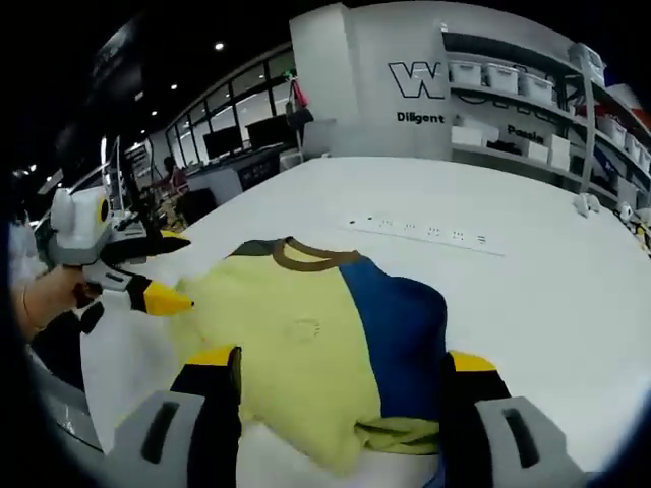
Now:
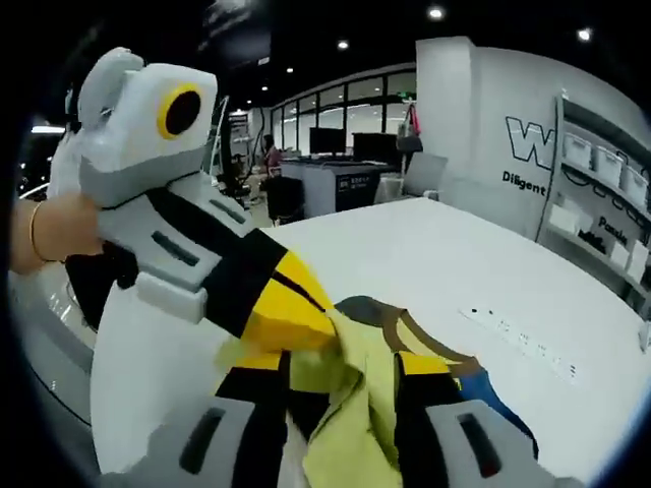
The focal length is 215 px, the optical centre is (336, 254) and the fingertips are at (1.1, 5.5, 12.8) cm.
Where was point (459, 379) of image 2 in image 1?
[338, 267]
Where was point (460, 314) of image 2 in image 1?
[340, 227]
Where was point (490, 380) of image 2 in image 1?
[375, 263]
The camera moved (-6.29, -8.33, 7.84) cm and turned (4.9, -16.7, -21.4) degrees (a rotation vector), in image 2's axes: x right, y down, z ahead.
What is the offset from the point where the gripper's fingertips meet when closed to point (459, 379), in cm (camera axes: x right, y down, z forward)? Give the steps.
Match in image 1: (338, 267)
Lens distortion: too large to triangulate
Estimated depth: about 18.0 cm
Right of the camera: about 13.6 cm
Down from the camera: about 13.9 cm
From the fingertips = (right, down, depth) - fingertips = (13.6, 13.9, 18.0) - (1.1, 5.5, 12.8) = (12.5, 8.4, 5.2) cm
Is that point where the fingertips would close? no
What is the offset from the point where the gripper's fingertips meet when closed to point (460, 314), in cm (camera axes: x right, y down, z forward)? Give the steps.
Match in image 1: (340, 227)
Lens distortion: too large to triangulate
Estimated depth: about 28.1 cm
Right of the camera: about 18.9 cm
Down from the camera: about 9.2 cm
From the fingertips = (right, down, depth) - fingertips = (18.9, 9.2, 28.1) - (1.1, 5.5, 12.8) = (17.8, 3.7, 15.3) cm
Is that point where the fingertips would close? no
